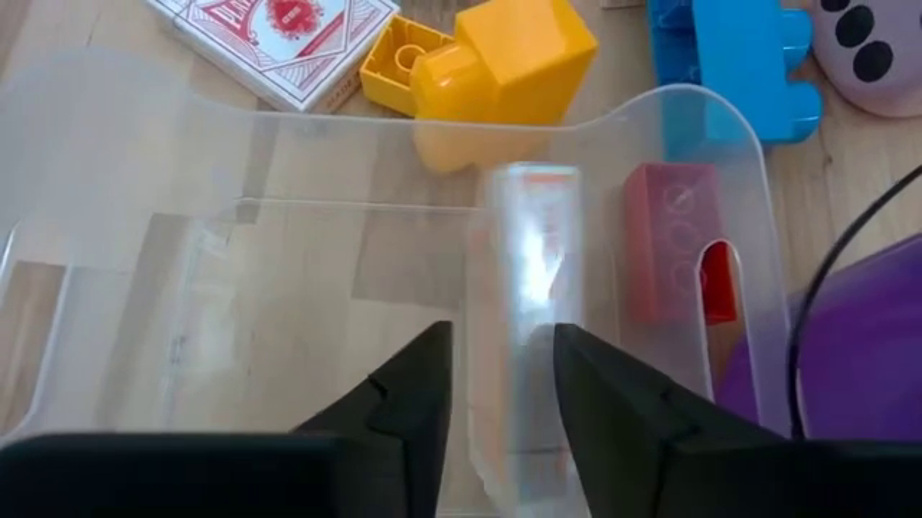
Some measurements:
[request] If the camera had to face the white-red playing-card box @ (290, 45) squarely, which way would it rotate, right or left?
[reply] Left.
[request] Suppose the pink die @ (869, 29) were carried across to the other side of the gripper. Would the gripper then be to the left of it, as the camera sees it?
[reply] No.
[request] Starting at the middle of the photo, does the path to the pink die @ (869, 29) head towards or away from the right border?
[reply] Towards.
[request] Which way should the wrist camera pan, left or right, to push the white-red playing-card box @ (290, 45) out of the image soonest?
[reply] Right.
